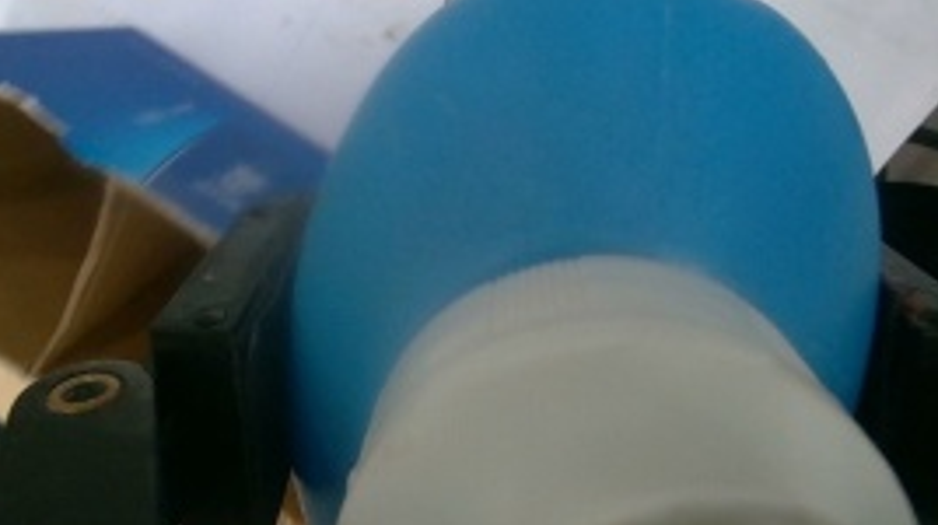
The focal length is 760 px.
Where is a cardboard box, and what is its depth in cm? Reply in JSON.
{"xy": [50, 236], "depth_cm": 38.8}
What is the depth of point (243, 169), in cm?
34.7
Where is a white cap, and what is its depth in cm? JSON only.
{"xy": [617, 463], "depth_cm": 4.8}
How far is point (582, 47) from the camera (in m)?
0.077
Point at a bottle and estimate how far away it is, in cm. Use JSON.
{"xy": [565, 453], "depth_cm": 4.9}
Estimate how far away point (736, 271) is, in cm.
7.3
